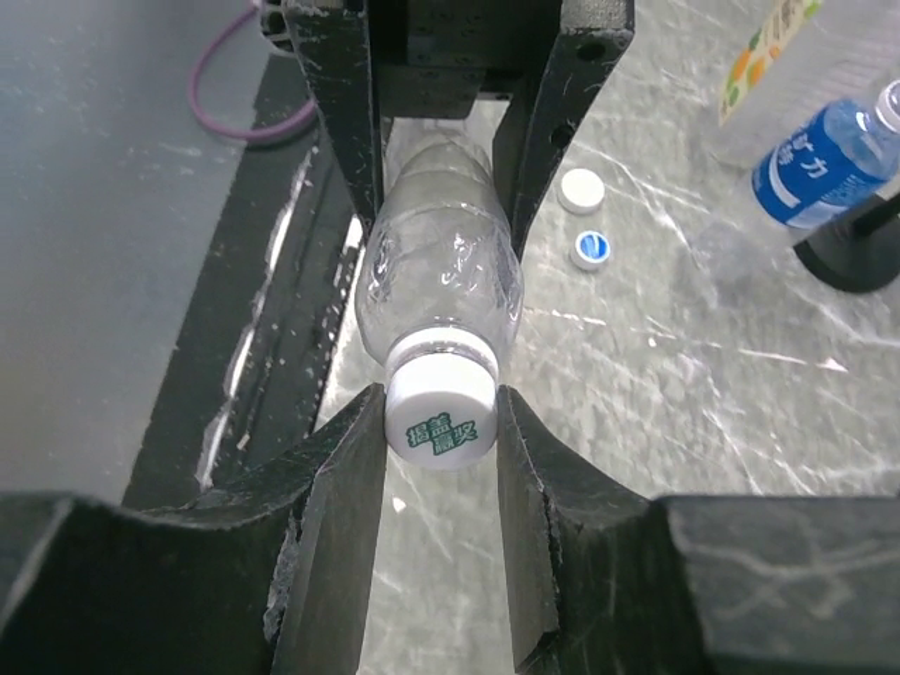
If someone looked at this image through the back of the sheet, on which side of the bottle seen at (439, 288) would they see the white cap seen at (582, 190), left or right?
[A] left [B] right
A
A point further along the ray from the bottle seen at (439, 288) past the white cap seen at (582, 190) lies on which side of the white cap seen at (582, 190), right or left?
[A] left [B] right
B
